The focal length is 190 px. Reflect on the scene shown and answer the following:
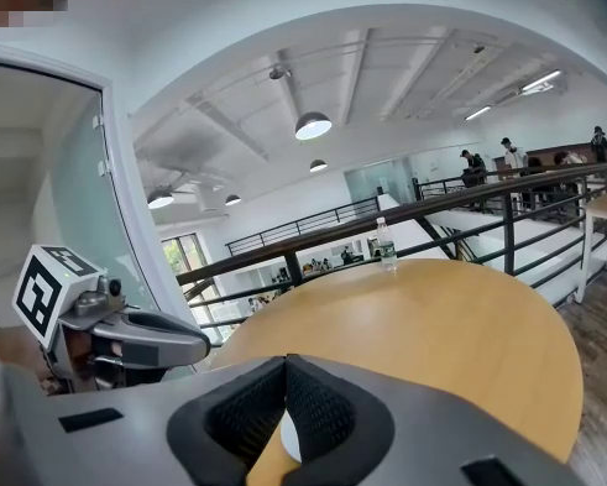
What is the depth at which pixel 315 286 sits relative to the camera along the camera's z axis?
863 millimetres

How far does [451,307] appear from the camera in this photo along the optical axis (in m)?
0.42

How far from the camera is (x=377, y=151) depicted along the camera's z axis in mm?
5666

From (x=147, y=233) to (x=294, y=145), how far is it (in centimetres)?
578.4

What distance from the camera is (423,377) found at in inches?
10.47

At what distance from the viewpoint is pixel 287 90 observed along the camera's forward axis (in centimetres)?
311.4

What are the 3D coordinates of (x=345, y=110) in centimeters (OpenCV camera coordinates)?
(117.8, -363.3, 459.2)

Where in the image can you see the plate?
(289, 437)

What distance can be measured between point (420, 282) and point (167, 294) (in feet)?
3.94

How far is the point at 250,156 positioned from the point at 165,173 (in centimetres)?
244.4

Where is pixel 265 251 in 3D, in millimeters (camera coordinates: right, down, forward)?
(-205, 45, 980)

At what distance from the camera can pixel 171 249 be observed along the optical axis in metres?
5.04

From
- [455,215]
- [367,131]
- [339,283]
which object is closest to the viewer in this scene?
[339,283]

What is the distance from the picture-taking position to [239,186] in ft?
19.74

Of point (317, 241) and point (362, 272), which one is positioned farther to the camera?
point (317, 241)

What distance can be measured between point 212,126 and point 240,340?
4259mm

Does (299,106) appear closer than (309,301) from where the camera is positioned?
No

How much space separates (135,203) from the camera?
2.604ft
